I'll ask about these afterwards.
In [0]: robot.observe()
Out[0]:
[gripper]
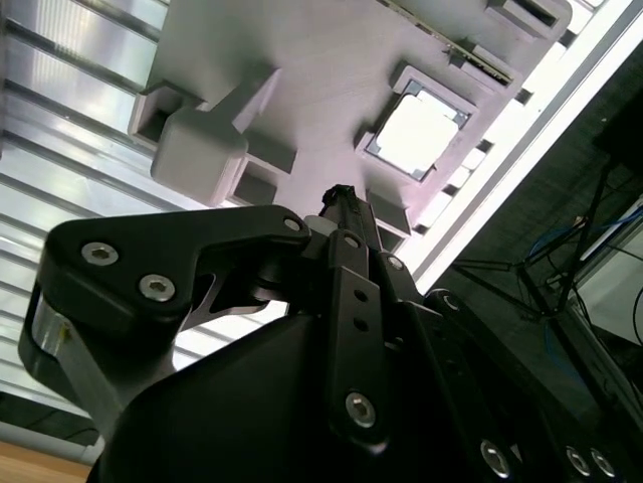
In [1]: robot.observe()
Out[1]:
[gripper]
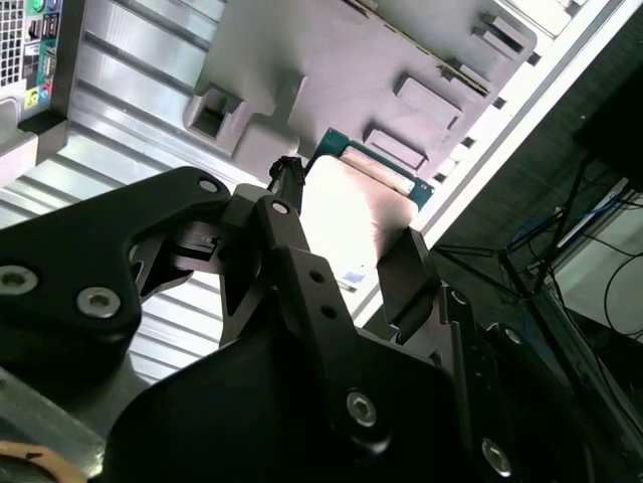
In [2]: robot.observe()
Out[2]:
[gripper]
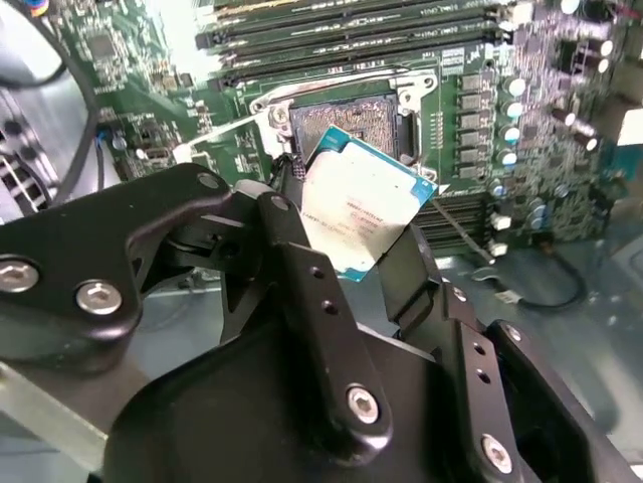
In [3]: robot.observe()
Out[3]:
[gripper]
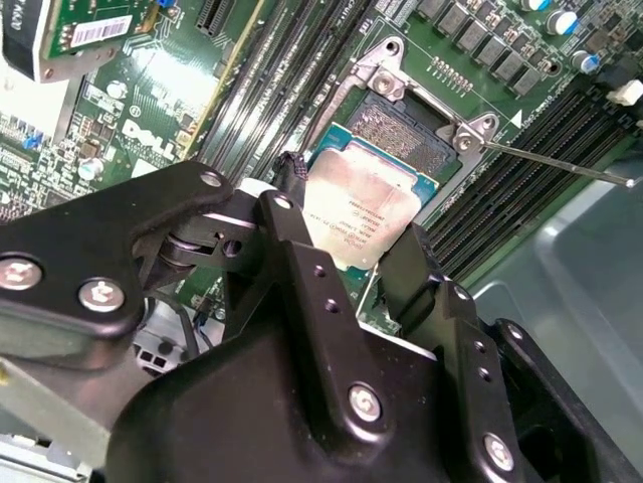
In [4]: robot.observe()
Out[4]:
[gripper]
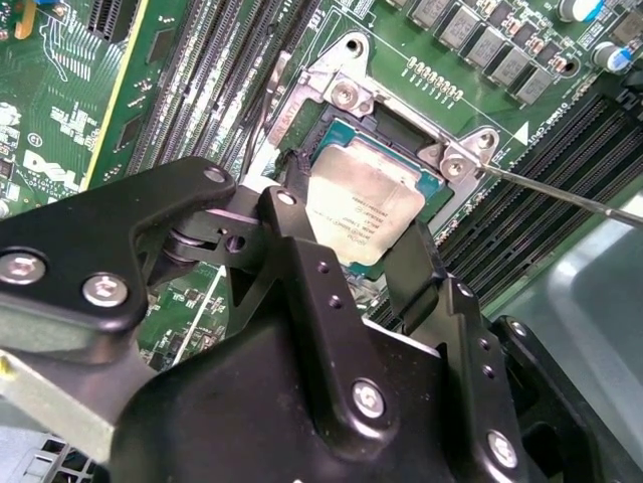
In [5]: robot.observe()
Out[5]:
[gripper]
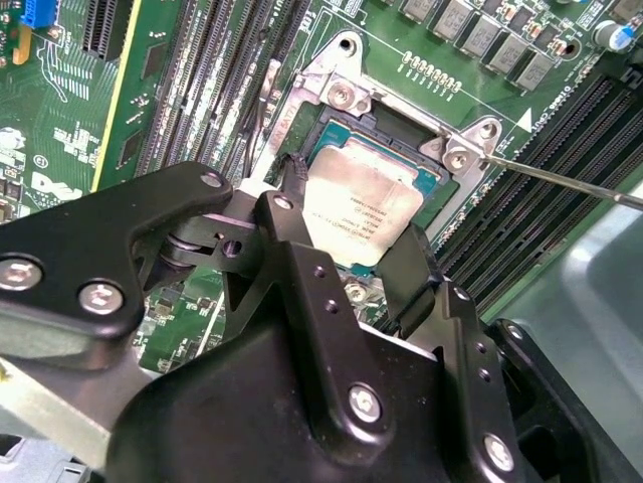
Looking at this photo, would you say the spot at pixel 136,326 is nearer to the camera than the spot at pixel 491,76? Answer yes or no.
Yes
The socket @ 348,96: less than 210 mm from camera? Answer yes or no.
Yes
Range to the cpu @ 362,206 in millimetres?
148 mm
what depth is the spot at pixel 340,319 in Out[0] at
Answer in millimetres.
84 mm
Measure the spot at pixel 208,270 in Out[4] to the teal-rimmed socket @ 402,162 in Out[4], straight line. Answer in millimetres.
97 mm
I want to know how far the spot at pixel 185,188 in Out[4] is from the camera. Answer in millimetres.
98 mm
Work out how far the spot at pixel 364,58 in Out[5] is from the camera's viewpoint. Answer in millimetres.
127 mm
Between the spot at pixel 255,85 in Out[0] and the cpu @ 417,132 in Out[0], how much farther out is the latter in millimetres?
51 mm
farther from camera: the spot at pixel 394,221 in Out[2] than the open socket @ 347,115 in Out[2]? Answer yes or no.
No
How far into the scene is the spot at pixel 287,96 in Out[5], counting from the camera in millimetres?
133 mm
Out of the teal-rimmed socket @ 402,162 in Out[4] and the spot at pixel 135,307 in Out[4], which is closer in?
The spot at pixel 135,307 in Out[4]
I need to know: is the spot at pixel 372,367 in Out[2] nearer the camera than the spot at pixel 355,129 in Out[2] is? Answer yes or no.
Yes
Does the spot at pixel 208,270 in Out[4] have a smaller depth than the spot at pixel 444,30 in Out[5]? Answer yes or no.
No
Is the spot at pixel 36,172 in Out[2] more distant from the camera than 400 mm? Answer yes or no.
No
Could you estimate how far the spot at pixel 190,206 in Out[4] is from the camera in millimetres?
96 mm
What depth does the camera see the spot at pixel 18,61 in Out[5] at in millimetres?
121 mm
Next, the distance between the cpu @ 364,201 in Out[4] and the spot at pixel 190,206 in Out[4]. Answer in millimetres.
71 mm
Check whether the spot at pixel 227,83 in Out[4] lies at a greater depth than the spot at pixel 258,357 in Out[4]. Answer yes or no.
Yes
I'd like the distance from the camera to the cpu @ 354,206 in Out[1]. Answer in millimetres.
148 mm
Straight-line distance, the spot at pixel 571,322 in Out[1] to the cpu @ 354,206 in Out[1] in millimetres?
1179 mm
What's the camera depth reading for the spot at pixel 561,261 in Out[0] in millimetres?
1255 mm
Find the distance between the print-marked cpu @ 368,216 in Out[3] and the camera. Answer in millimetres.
152 mm
